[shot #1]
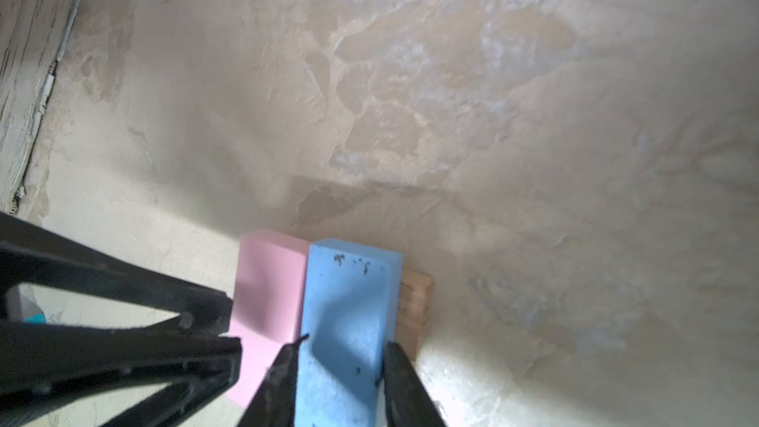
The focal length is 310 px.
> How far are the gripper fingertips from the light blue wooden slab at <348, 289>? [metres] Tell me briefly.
0.021 meters away.
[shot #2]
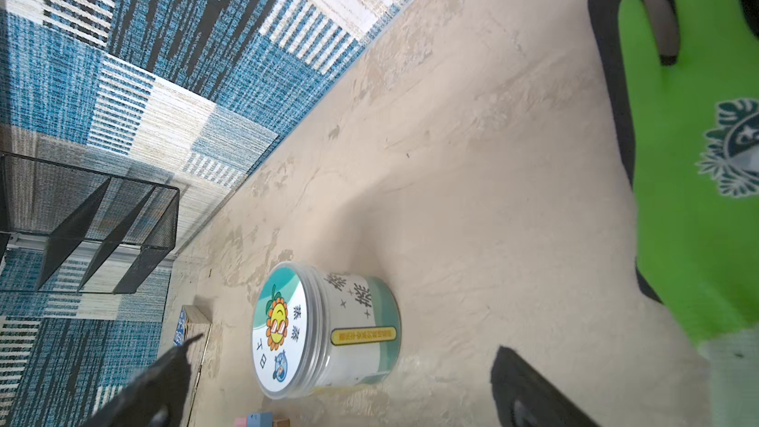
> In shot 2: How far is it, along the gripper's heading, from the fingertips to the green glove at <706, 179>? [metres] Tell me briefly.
Around 0.050 meters forward.
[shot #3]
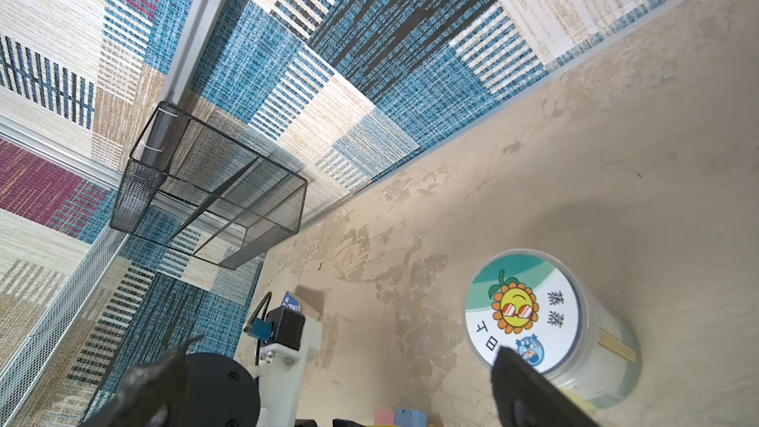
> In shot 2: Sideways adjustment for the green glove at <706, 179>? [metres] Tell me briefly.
Maybe 0.149 meters right.
